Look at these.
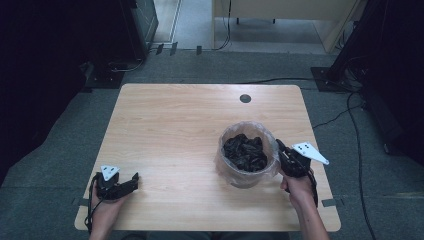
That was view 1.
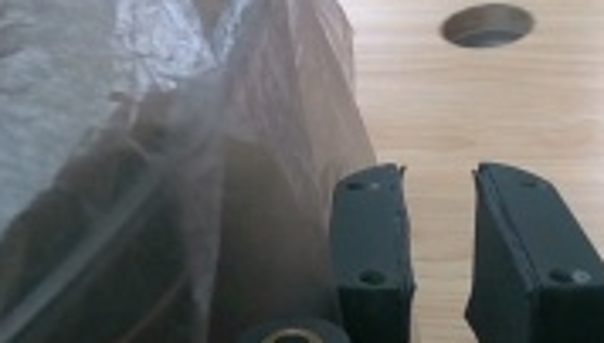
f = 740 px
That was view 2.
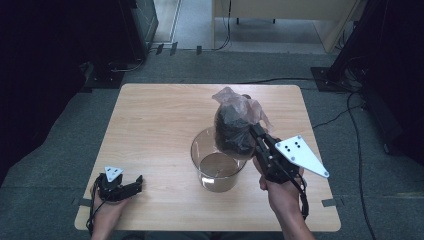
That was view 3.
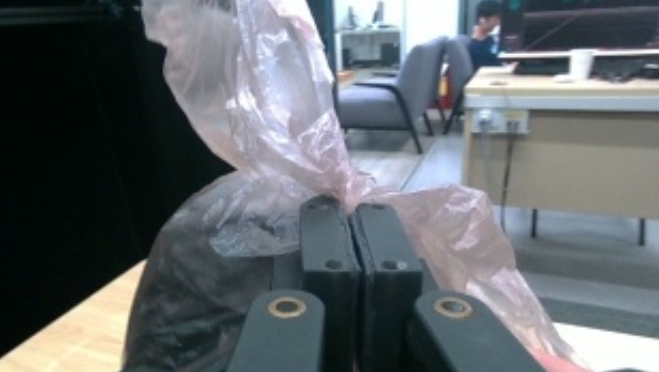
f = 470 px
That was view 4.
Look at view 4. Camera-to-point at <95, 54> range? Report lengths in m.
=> Roughly 1.388 m.
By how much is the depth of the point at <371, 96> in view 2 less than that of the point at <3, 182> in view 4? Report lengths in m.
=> 0.815 m.
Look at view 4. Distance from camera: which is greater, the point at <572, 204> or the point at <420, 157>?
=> The point at <420, 157>.
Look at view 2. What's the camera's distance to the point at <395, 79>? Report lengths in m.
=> Roughly 0.364 m.
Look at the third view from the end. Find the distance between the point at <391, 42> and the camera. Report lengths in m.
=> Roughly 0.397 m.
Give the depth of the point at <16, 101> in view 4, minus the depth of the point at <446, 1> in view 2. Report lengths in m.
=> 0.762 m.
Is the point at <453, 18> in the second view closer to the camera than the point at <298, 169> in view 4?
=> No.
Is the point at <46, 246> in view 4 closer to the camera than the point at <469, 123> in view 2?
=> No.
